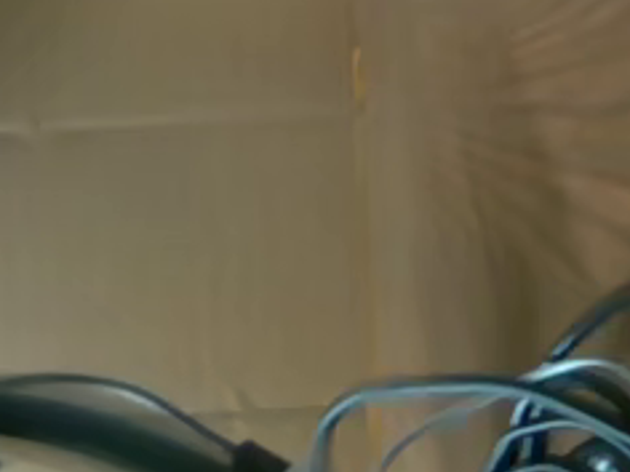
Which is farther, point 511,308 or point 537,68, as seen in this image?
point 511,308

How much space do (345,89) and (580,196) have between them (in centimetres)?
89.1

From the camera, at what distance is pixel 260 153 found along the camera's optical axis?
1.143 metres

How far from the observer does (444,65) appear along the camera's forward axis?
19.44 inches

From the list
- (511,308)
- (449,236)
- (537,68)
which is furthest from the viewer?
(449,236)

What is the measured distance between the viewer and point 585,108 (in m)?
0.257

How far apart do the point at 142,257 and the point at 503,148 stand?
2.772 feet

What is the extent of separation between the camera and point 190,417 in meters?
1.172

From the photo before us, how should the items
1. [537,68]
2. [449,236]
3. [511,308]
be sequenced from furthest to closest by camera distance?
[449,236]
[511,308]
[537,68]

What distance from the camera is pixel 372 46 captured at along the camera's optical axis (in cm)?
90.8

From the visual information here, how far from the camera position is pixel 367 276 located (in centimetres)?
116.0

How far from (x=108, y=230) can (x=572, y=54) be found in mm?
949

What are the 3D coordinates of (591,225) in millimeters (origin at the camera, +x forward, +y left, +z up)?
(262, -84, 4)

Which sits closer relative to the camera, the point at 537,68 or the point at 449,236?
the point at 537,68

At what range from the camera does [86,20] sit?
1.124 meters

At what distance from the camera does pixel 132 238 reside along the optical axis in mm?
1148

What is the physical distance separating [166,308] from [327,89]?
0.357 metres

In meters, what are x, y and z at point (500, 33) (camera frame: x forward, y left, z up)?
(0.358, -0.078, 0.086)

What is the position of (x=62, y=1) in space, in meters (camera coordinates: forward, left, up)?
(1.122, 0.331, 0.310)

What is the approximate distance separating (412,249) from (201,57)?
0.562 meters

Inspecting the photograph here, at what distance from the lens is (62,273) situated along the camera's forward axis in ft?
3.776

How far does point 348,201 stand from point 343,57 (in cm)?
19.1
